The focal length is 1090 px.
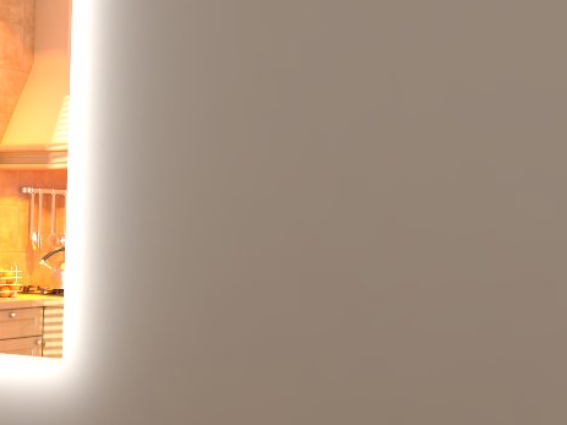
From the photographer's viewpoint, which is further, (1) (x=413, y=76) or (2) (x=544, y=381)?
(1) (x=413, y=76)

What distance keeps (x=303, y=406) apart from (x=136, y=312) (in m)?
0.53

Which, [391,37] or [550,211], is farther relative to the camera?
[391,37]

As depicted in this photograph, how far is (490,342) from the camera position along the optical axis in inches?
90.4

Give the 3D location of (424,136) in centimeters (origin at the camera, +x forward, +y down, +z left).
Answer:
(239, -17, -31)

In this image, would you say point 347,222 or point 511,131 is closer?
point 511,131

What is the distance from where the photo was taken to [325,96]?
2525mm

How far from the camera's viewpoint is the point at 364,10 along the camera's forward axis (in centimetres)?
247

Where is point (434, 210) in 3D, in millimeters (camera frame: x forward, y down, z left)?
(2372, -5, -331)

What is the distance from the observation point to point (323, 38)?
2528 mm

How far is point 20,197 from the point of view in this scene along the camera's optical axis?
6.20 metres

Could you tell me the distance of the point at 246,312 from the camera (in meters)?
2.63

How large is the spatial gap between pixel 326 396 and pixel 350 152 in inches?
22.1

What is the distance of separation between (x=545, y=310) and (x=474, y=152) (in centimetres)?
37

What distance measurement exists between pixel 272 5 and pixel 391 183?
536 millimetres

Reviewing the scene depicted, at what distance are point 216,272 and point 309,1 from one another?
69 cm

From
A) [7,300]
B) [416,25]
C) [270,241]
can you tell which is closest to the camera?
[416,25]

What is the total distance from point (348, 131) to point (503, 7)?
46cm

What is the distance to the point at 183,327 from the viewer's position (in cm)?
272

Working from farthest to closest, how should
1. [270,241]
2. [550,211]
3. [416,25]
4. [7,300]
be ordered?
[7,300], [270,241], [416,25], [550,211]

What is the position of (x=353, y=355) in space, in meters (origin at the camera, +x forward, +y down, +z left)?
(2.47, 0.33, -0.16)

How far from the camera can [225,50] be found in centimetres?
267

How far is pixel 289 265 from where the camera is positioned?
8.42 feet
